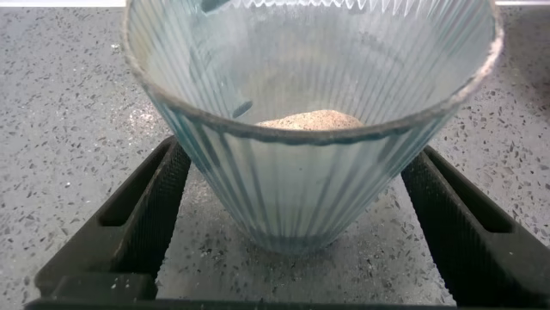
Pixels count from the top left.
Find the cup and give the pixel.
(296, 151)
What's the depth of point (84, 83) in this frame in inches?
Roughly 8.3 inches.
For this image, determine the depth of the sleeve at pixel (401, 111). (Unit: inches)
I'd need a view that shows the sleeve, and this one doesn't.
